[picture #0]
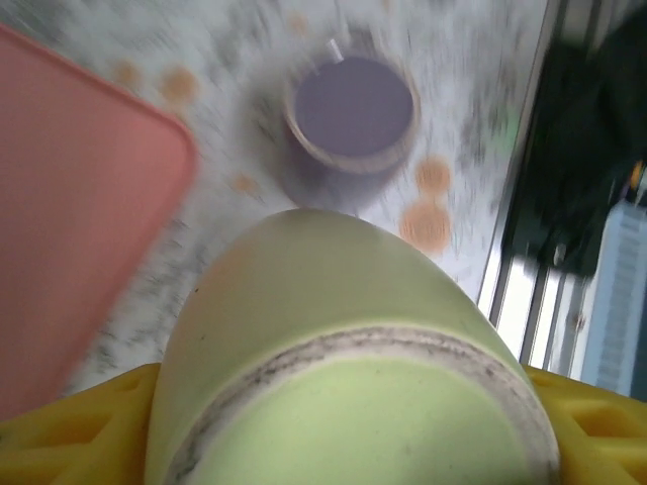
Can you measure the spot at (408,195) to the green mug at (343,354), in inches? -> 10.0 inches
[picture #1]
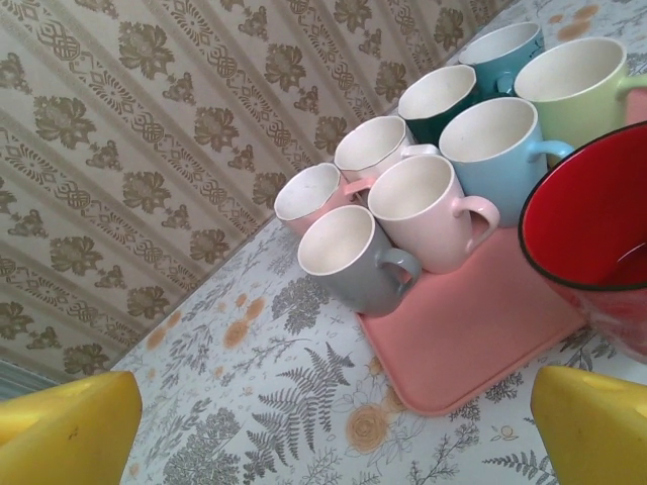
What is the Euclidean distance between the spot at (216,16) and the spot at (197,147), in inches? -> 7.2 inches
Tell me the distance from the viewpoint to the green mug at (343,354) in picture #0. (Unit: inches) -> 2.1 inches
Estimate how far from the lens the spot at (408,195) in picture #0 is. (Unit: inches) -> 11.6 inches
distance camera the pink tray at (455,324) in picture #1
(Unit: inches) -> 14.1 inches
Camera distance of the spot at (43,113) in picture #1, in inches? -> 19.5 inches
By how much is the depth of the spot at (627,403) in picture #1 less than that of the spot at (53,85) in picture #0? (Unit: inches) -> 8.1 inches
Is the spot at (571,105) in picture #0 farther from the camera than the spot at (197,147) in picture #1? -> No
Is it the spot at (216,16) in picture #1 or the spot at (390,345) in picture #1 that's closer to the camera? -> The spot at (390,345) in picture #1
